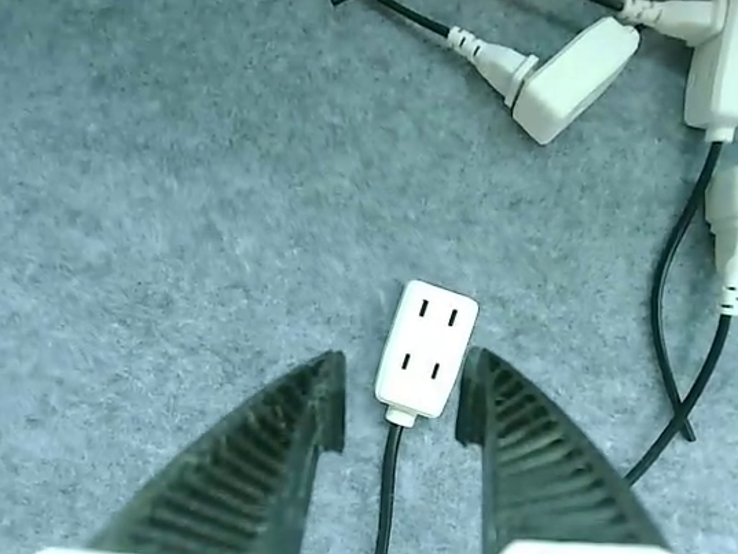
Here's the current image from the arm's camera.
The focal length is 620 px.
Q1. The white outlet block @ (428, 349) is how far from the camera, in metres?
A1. 0.240 metres

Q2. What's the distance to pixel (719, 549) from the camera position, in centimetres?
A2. 25.3 centimetres

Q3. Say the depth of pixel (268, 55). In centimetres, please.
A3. 26.7 centimetres

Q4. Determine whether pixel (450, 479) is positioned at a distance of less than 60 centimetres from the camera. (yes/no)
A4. Yes

